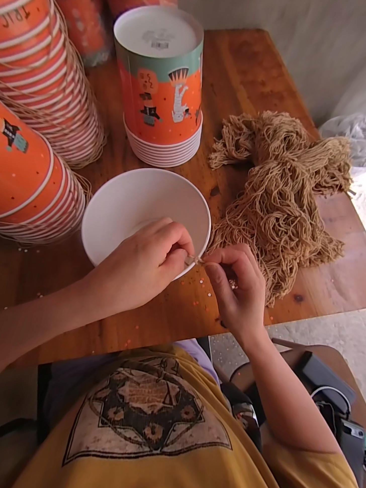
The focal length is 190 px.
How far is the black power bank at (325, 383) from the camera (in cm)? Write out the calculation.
Edge pixels: (298, 361), (350, 408)
Real size ~ 20.4 cm
Size in the image = sqrt((350 - 298)**2 + (408 - 361)**2) = 70 px
Distance from the camera = focal length * real size / size in the image = 190 * 20.4 / 70 = 55.4 cm
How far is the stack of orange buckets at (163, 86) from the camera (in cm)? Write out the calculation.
Edge pixels: (158, 5), (158, 167)
Real size ~ 30.8 cm
Size in the image = 167 - 5 = 162 px
Distance from the camera = focal length * real size / size in the image = 190 * 30.8 / 162 = 36.1 cm
